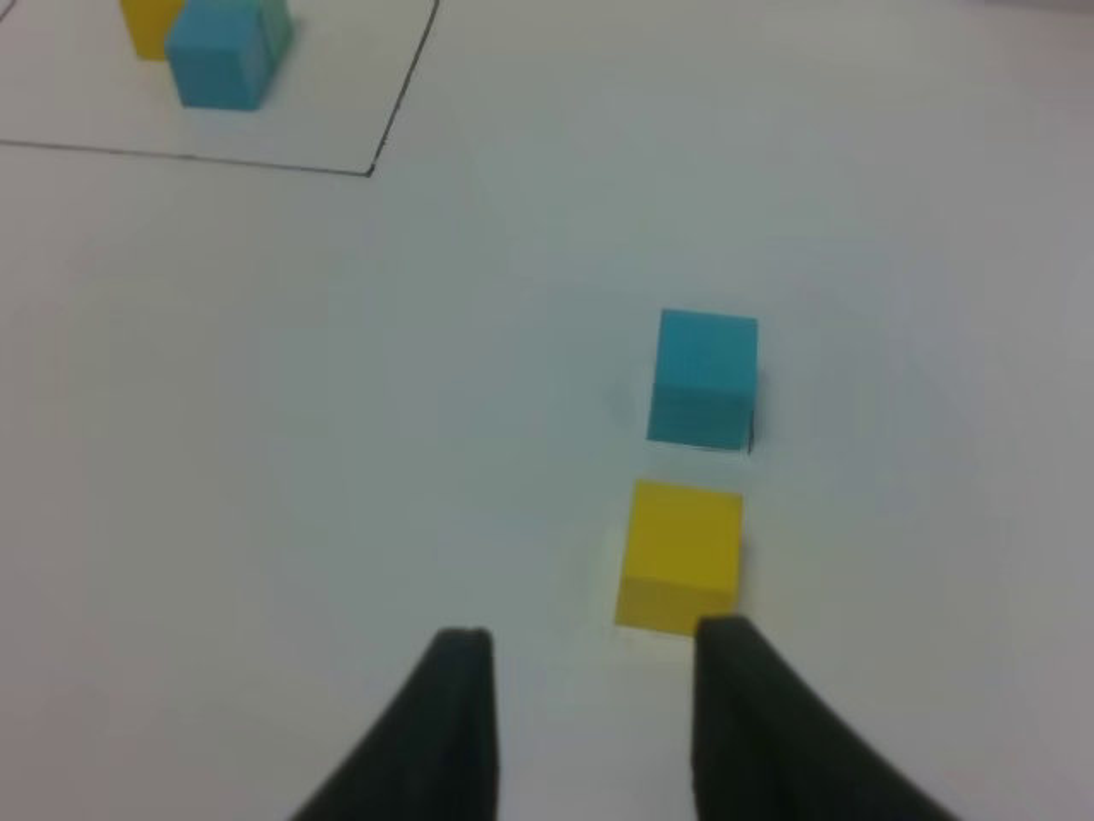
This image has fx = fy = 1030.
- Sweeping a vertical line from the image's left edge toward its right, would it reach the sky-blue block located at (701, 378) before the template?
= no
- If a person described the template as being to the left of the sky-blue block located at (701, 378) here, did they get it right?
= yes
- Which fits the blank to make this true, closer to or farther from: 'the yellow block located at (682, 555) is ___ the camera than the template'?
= closer to
